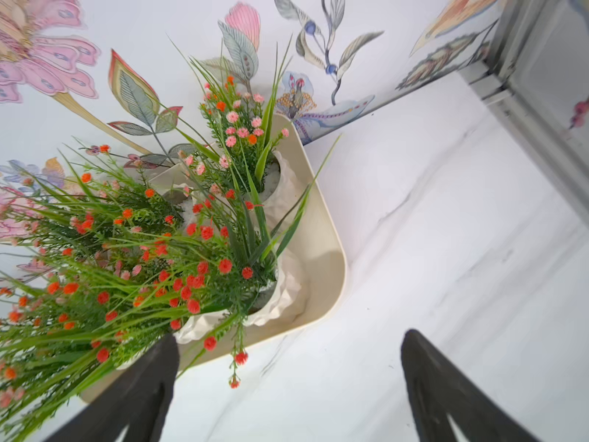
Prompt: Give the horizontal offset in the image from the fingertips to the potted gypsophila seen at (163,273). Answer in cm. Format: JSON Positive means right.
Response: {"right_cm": -11.4}

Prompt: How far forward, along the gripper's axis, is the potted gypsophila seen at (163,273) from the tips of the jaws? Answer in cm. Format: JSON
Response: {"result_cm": 11.5}

